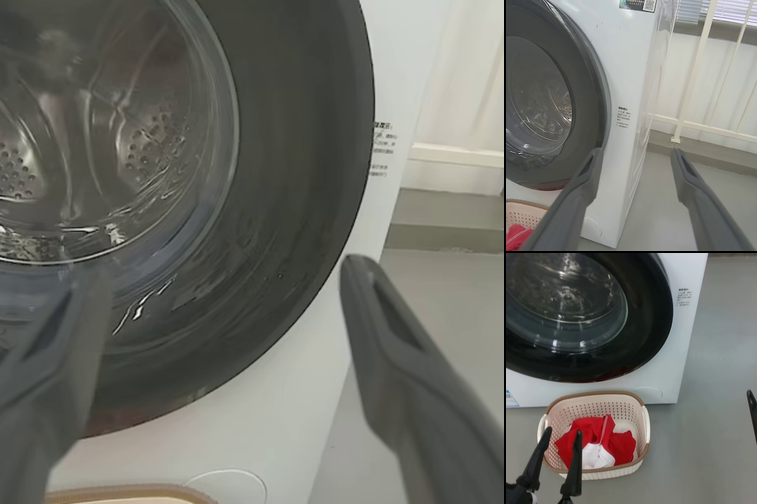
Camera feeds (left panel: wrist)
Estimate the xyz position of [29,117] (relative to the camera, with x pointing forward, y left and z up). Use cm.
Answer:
(43.6, 17.3, 10.3)

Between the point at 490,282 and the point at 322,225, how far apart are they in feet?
3.555

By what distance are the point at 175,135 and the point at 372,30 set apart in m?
0.172

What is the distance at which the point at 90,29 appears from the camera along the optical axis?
39.6 cm

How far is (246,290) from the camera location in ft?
1.527

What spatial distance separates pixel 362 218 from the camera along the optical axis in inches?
19.71

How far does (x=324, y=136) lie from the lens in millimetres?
410

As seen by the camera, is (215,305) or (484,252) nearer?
(215,305)

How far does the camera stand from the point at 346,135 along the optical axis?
0.408m

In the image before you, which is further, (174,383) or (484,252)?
(484,252)

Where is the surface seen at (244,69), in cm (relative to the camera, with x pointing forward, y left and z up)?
(38.9, 0.5, 12.6)

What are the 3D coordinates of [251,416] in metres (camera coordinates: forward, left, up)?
(0.582, 0.001, -0.158)

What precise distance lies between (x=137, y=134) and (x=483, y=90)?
1.407 meters

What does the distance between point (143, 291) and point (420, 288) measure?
95.5cm

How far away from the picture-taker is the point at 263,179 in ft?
1.415

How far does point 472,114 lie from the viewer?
5.324 ft

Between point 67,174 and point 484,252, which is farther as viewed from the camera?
point 484,252

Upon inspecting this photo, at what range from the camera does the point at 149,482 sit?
59.1 cm

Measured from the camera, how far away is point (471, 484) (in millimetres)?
67

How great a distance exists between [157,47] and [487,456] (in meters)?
0.393

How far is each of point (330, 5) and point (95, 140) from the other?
0.212 metres
